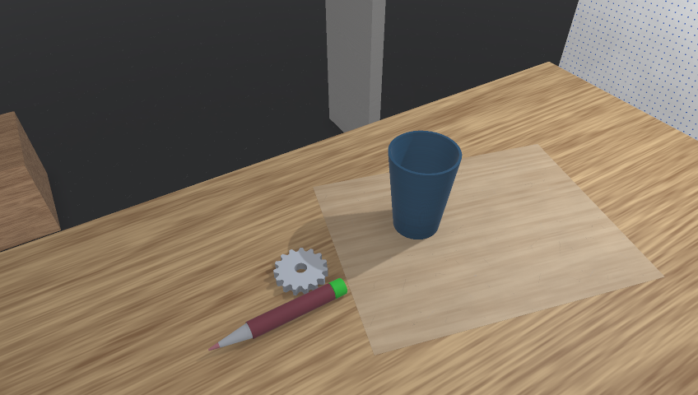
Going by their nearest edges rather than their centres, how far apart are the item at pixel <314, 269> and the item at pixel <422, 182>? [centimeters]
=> 9.8
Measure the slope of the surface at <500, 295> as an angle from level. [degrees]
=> 0
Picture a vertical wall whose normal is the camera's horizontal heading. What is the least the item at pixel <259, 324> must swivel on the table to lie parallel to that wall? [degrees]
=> 31
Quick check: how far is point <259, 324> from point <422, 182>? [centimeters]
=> 21.8
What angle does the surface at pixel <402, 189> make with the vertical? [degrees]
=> 6
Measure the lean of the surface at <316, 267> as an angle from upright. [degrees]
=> 90
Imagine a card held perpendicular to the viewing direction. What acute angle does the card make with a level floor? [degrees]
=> 48
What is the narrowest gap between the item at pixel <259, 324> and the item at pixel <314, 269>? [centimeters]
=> 0.5
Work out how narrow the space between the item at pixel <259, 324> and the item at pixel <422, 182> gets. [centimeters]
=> 10.3
